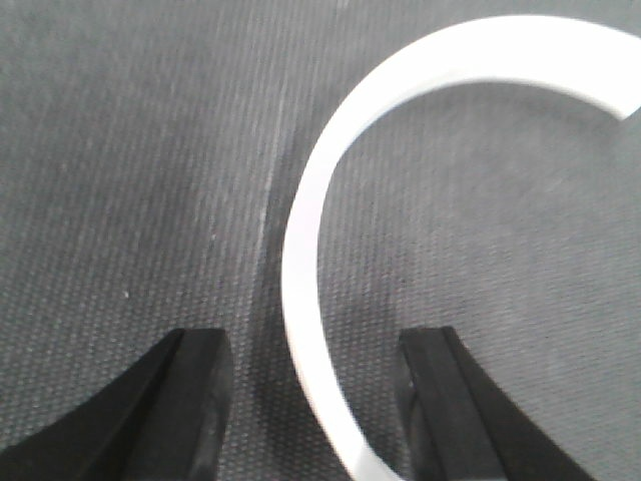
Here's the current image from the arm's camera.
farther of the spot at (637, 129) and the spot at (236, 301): the spot at (637, 129)
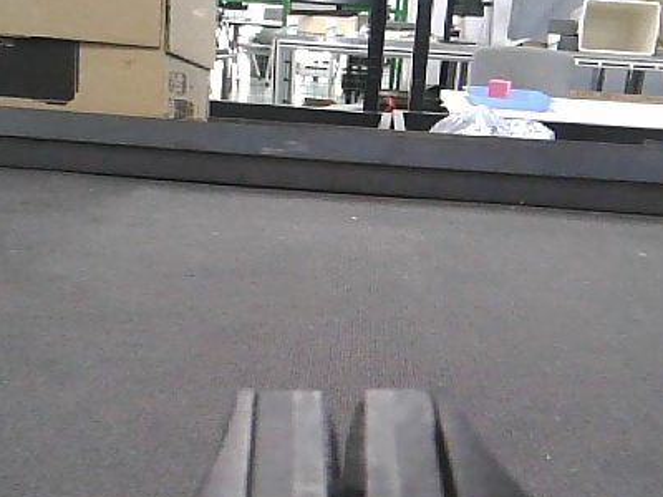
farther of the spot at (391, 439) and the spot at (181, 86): the spot at (181, 86)
